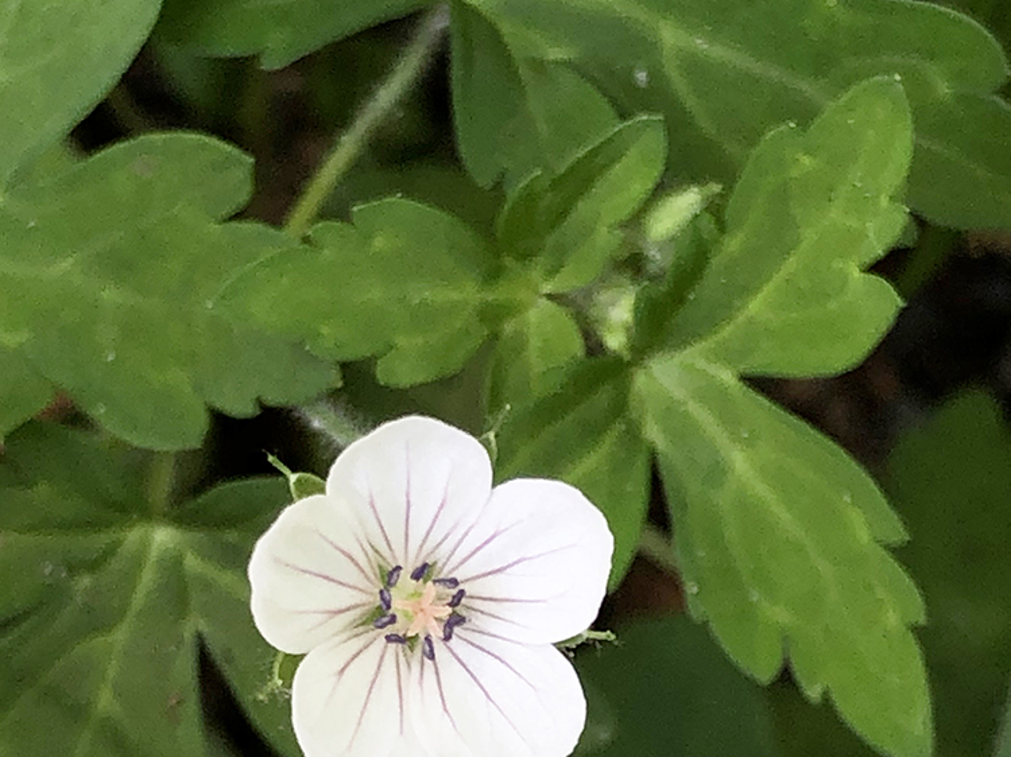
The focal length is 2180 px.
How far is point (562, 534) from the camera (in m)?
0.09
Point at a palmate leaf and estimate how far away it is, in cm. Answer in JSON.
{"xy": [767, 464], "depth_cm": 10.0}
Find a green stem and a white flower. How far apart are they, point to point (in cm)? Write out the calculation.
Green stem: pixel (370, 120), depth ~ 11.1 cm
White flower: pixel (430, 610), depth ~ 9.6 cm
Gap across the image ~ 2.5 cm
Depth gap = 11.1 - 9.6 = 1.5 cm
Total distance = sqrt(gap across the image**2 + depth gap**2) = sqrt(2.5**2 + 1.5**2) = 2.9 cm
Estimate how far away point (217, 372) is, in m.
0.10
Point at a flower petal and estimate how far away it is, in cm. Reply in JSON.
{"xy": [500, 707], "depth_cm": 9.3}
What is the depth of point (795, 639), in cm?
10.0
